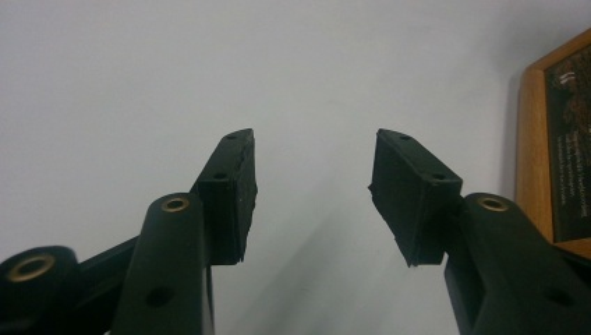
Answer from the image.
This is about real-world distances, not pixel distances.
<question>How much distance lies between the point at 370,140 and the point at 128,64, point to point?</question>
<answer>Around 182 mm</answer>
<question>Which has the lower depth value, the point at 537,152 or the point at 365,310?</question>
<answer>The point at 365,310</answer>
<question>Compute the depth of the point at 280,76 in camera coordinates.</question>
<answer>Around 224 mm</answer>
<question>Please tell me the depth of the point at 41,264 as seen from the camera.</question>
<answer>Around 60 mm</answer>
<question>I want the depth gap: how far behind the point at 370,140 is the point at 455,91?</question>
<answer>Around 36 mm</answer>
